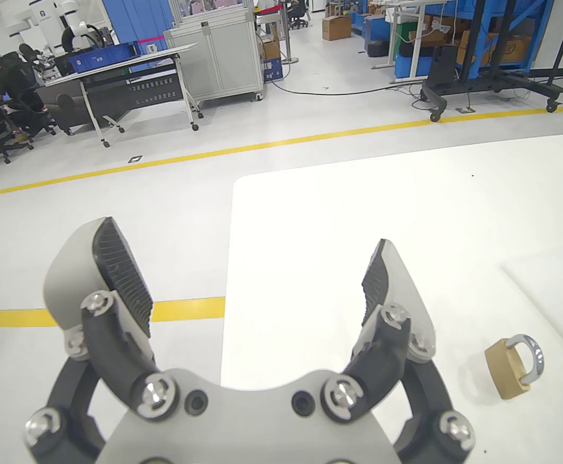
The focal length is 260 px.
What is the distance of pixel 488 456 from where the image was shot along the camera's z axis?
0.20m

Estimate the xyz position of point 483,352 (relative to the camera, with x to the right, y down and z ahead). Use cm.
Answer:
(20.0, 12.0, 26.1)

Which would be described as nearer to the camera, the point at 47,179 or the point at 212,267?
the point at 212,267

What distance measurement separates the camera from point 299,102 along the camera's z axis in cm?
261.2

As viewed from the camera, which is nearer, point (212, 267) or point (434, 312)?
point (434, 312)

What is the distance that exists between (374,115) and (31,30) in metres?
4.44

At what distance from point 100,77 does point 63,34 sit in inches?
39.89

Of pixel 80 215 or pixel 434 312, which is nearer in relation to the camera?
pixel 434 312

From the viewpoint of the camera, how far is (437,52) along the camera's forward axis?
1.89 metres

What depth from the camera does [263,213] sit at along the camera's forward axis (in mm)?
426

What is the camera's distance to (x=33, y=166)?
2489mm

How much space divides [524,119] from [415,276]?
2413 mm

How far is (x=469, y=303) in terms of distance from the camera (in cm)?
29.5

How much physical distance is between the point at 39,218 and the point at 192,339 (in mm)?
1820

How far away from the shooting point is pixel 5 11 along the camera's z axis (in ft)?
11.07

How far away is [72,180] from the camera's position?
6.911 feet

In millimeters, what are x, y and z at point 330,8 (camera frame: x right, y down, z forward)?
(1007, -4505, 4953)

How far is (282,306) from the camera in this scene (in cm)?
31.2

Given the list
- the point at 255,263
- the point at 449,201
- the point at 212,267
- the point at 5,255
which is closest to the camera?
the point at 255,263

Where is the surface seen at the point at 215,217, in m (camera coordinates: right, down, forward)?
(-0.400, -0.091, 1.523)

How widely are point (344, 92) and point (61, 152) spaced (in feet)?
10.74

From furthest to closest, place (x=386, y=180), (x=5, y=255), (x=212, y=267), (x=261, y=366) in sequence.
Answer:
(x=5, y=255), (x=212, y=267), (x=386, y=180), (x=261, y=366)

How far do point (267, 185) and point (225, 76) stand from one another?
2870 millimetres
